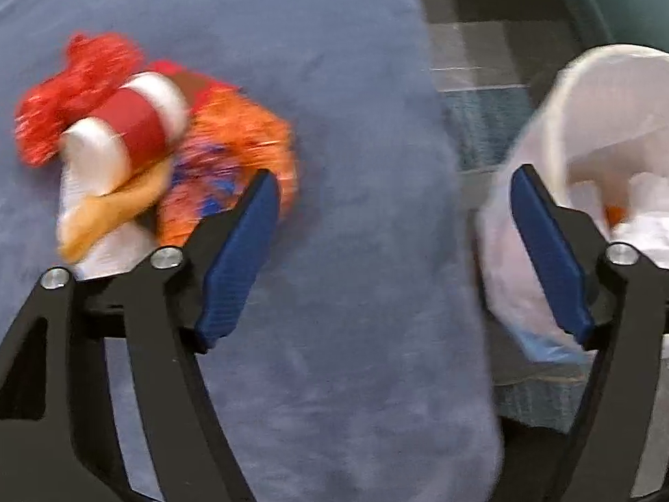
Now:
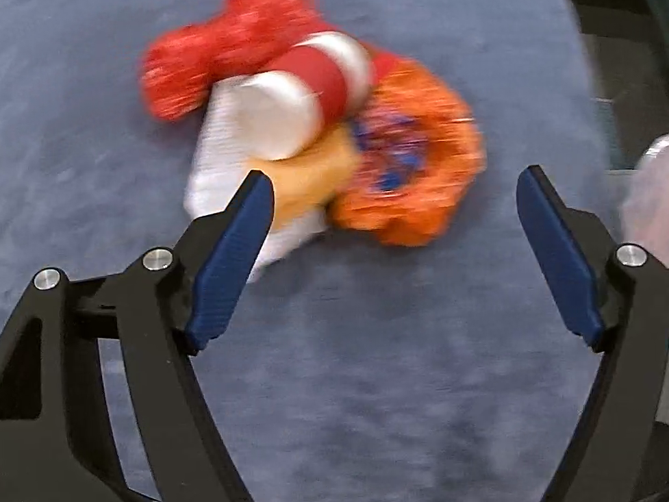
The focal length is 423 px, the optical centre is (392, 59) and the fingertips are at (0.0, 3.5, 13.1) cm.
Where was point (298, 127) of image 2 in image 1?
[108, 167]
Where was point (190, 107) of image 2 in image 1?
[50, 153]
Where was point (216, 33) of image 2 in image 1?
[61, 84]
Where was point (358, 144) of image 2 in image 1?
[176, 174]
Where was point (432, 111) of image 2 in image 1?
[241, 136]
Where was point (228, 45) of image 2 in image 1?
[70, 95]
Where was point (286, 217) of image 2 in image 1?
[119, 246]
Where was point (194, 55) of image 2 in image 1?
[48, 107]
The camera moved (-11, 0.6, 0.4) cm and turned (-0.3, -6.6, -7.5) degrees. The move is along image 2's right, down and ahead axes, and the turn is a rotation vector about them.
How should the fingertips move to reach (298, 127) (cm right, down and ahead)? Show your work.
Same point in image 1: (108, 167)
Lens distortion: too large to triangulate
Depth ≈ 24.1 cm
Right of the camera ≈ -5.5 cm
Down from the camera ≈ 4.0 cm
From the fingertips = (right, down, depth) - fingertips = (-5.5, 4.0, 24.1) - (0.0, 3.5, 13.1) = (-5.5, 0.5, 11.0) cm
Between the fingers? no
